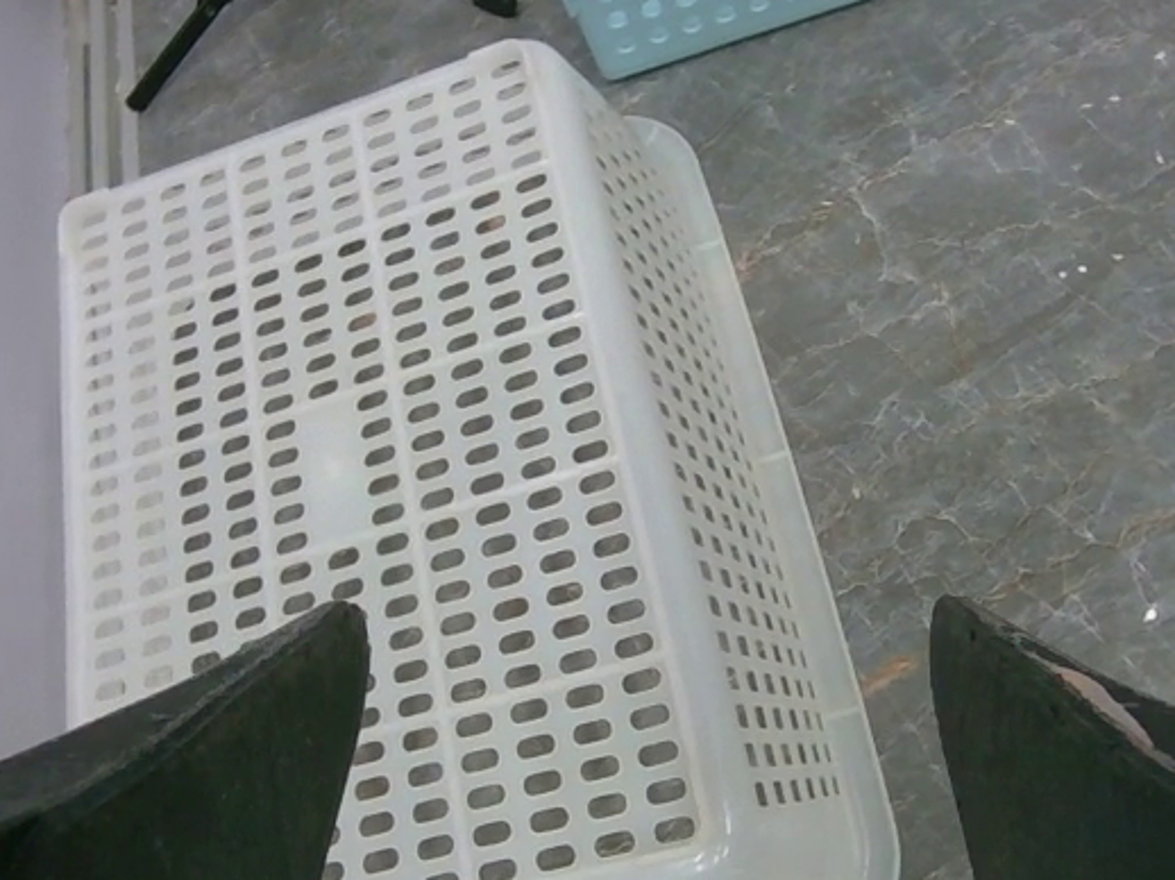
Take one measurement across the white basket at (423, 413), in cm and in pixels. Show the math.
Actual size ≈ 24.8 cm
Edge pixels: (68, 685), (792, 469)
Size in pixels = √((792 - 68)² + (685 - 469)²) = 756 px
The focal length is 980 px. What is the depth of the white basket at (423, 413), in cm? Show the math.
Distance = focal length · actual size / size in pixels = 980 · 24.8 / 756 = 32.1 cm
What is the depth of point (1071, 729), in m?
0.10
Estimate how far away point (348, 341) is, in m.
0.31
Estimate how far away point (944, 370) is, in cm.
36.8
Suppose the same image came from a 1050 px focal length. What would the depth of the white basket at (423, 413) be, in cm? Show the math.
Distance = focal length · actual size / size in pixels = 1050 · 24.8 / 756 = 34.4 cm
